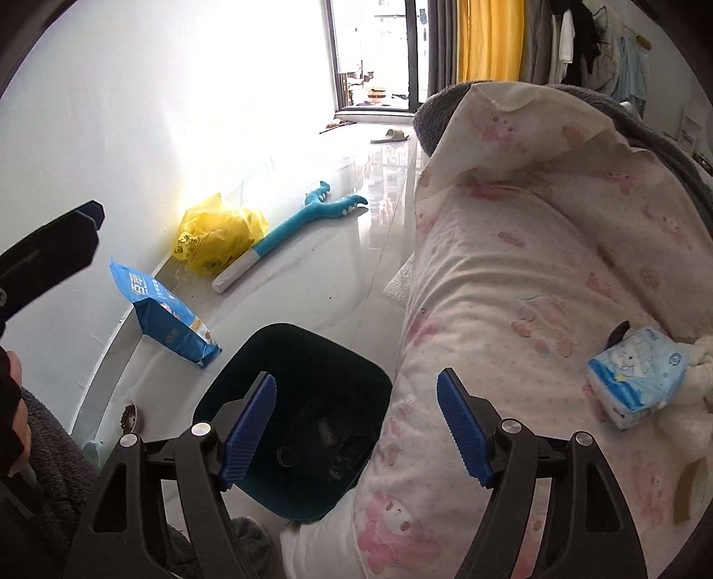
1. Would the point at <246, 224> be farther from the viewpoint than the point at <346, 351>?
Yes.
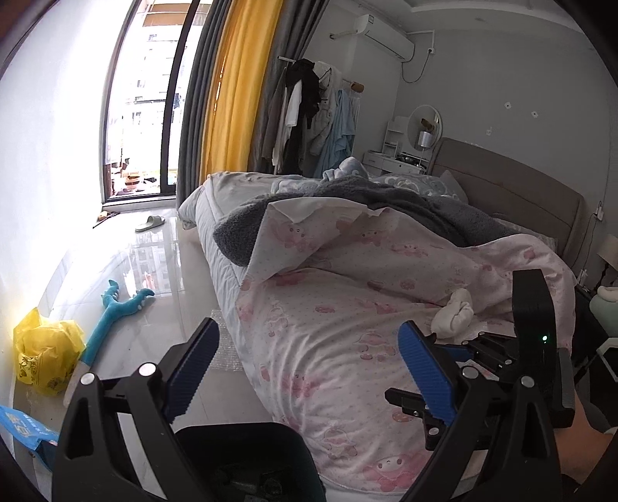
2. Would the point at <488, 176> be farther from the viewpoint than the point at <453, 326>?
Yes.
